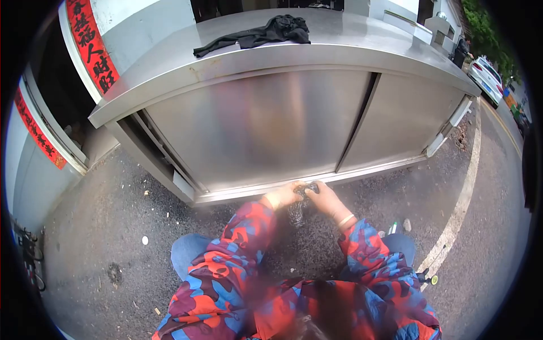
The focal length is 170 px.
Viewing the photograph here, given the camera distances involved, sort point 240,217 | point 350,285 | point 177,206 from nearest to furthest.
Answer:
point 350,285 → point 240,217 → point 177,206

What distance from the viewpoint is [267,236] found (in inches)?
15.36

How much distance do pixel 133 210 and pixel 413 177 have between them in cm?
209.5

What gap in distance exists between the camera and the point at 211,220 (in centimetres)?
91.0

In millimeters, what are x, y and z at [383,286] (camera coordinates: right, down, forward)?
(208, 218, 213)

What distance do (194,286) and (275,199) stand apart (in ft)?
0.992

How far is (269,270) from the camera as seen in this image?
0.744m

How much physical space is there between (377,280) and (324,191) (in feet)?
0.941

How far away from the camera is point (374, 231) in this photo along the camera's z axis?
35.2 centimetres

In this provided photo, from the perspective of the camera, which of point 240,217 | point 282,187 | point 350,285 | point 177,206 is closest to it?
point 350,285

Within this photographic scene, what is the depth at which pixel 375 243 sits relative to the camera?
32.1 cm

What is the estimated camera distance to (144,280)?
704 mm

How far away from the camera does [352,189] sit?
93.4 cm

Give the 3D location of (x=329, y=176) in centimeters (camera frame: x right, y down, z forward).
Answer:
(26.8, 3.8, 76.9)

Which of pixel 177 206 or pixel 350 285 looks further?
pixel 177 206

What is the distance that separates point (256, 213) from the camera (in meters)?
0.435

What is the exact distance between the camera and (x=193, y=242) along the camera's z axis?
0.389m

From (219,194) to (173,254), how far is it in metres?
0.433

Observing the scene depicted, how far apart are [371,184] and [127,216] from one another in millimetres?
1769

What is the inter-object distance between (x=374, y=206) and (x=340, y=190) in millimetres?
239

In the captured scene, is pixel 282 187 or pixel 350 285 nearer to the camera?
pixel 350 285

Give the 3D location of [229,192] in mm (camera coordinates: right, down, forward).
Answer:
(-191, 112, 780)
